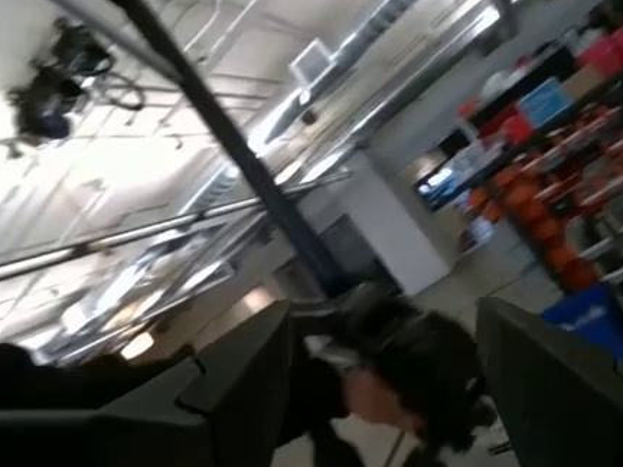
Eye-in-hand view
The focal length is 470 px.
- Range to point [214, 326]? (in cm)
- Depth: 525 centimeters.
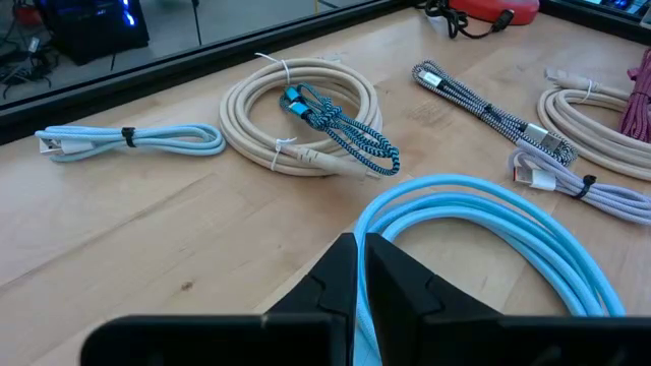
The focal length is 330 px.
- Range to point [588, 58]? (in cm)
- Depth: 44 centimeters.
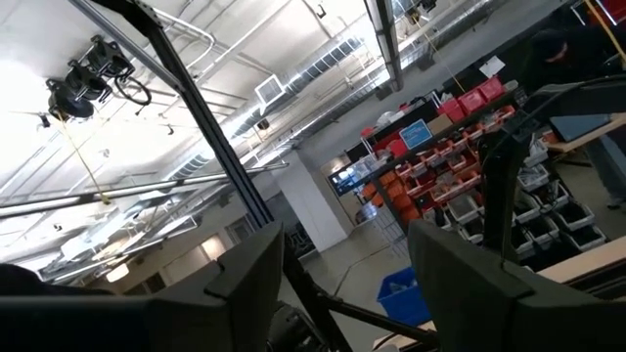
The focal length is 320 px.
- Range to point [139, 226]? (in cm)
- Depth: 486 centimeters.
